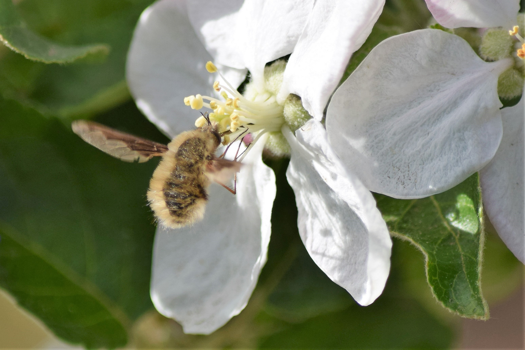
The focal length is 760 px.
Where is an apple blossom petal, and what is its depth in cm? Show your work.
Location: (216, 252)
Edges: (177, 319), (262, 140)
Span in the image = √((262 - 177)² + (319 - 140)²) = 198 px
True span ≈ 2.0 cm
Depth = focal length · true span / span in the image = 760 · 2.0 / 198 = 7.7 cm
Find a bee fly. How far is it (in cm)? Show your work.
Location: (172, 170)
Edges: (71, 124), (233, 193)
Span in the image = √((233 - 71)² + (193 - 124)²) = 176 px
True span ≈ 1.6 cm
Depth = focal length · true span / span in the image = 760 · 1.6 / 176 = 6.9 cm
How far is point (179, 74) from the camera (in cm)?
8.3
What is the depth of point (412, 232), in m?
0.07
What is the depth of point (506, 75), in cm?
6.7
